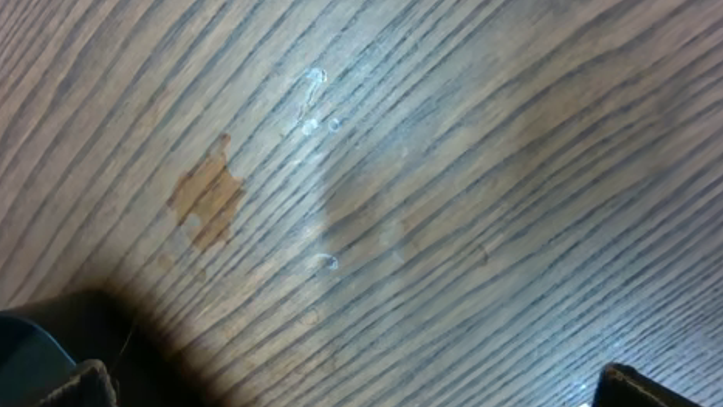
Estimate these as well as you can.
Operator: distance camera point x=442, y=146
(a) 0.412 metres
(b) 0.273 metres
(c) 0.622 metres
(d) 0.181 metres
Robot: (d)
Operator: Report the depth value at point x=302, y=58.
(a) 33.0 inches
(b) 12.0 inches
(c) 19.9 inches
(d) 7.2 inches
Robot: (d)
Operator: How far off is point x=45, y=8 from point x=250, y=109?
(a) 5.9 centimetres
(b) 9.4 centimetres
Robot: (b)
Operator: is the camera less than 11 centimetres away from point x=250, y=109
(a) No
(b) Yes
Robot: (a)
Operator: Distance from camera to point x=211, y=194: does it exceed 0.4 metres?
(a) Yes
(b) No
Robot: (b)
